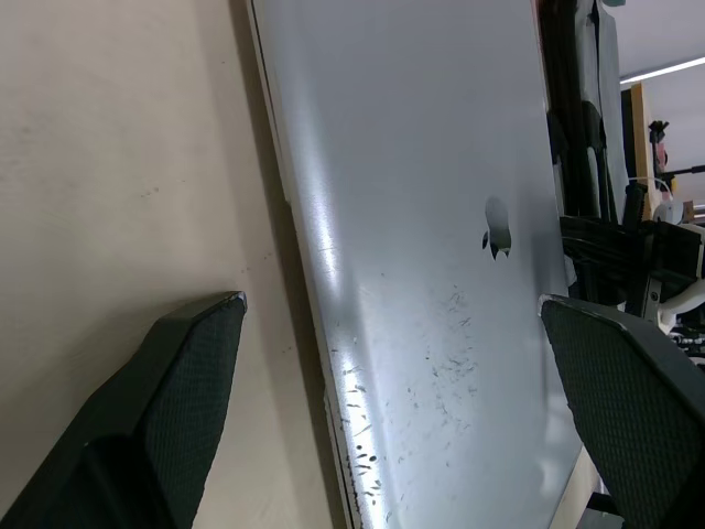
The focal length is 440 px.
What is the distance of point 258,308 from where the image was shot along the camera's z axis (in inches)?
4.08

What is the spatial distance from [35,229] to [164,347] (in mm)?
30

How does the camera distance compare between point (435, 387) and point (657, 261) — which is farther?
point (657, 261)

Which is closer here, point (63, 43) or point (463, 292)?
point (63, 43)

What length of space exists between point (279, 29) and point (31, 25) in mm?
50

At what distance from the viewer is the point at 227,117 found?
0.101 meters

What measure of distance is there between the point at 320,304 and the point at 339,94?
0.169 ft

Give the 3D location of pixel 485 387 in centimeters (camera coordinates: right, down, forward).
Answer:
(4.9, 4.4, 15.7)

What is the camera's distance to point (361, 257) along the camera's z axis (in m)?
0.110

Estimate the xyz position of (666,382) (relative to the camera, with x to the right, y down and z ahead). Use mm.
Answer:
(46, 17, 62)

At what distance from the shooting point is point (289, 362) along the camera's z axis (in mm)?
108

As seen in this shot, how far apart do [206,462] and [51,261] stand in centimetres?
4.4

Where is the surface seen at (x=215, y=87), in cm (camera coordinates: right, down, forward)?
(-3.1, -4.1, 9.9)

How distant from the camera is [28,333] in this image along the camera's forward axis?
0.070 m

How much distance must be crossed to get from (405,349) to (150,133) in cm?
8.2

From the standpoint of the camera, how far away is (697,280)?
0.232 m

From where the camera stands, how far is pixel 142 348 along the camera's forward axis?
0.072 meters

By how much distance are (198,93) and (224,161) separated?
0.016 metres

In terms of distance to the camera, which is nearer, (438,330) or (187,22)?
(187,22)

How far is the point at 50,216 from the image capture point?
74 millimetres

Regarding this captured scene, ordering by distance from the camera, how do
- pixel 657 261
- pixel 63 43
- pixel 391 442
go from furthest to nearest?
pixel 657 261, pixel 391 442, pixel 63 43

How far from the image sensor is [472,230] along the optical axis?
156mm

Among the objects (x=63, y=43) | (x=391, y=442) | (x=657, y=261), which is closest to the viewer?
(x=63, y=43)
